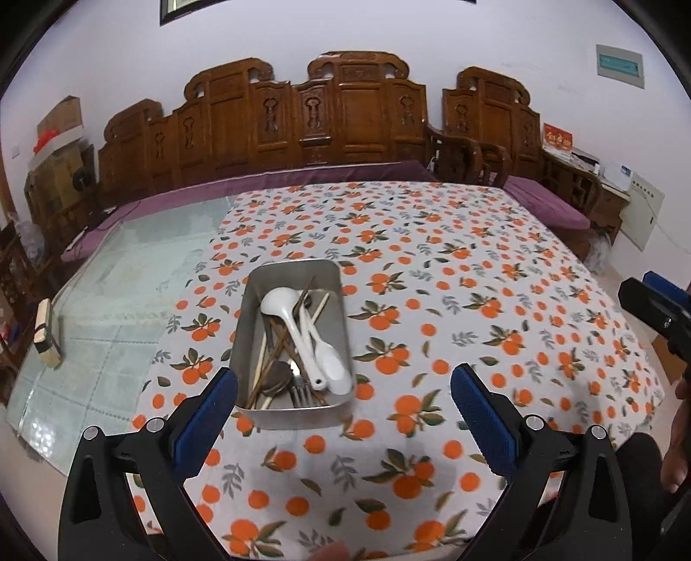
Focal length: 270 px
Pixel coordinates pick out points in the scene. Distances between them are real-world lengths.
The direct distance between pixel 131,183 and pixel 141,348 works out to 156 cm.
Of pixel 400,149 and pixel 290,355, the one in front from the camera's view is pixel 290,355.
From the viewpoint of this photo, pixel 141,348 is 32 cm away.
Between pixel 217,289 and pixel 134,373, the lens is nearest to pixel 134,373.
The picture puts pixel 131,183 at a depth of 117 cm.
The depth of pixel 239,463 is 21 cm.
